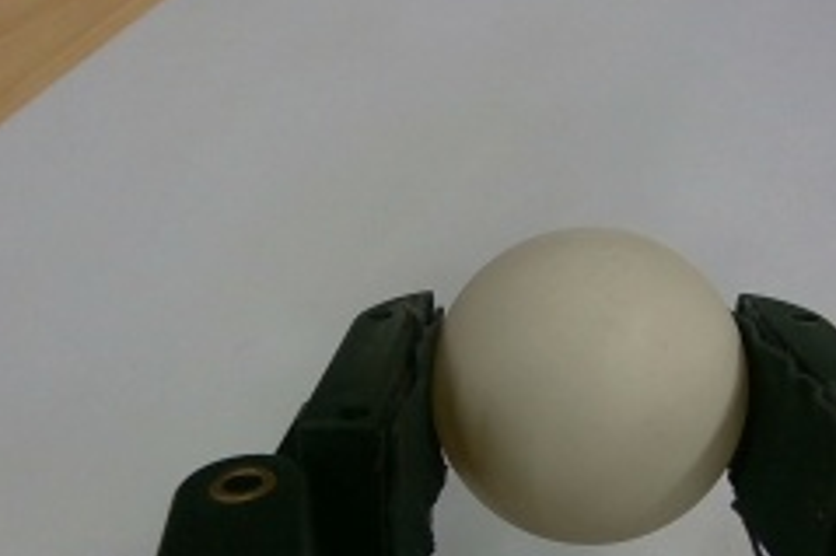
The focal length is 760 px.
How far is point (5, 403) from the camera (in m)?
0.24
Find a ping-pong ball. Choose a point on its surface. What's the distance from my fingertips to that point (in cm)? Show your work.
Where the fingertips would meet: at (578, 383), depth ≈ 11.4 cm
Ping-pong ball: at (589, 368), depth ≈ 7.2 cm
Forward = object depth - fingertip depth = 7.2 - 11.4 = -4.2 cm
Right of the fingertips ≈ -0.2 cm
Down from the fingertips ≈ -0.4 cm
Distance = sqrt(forward^2 + right^2 + down^2) = sqrt((-4.2)^2 + (-0.2)^2 + (-0.4)^2) = 4.2 cm
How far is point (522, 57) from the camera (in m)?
0.30
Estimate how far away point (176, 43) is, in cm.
30.7
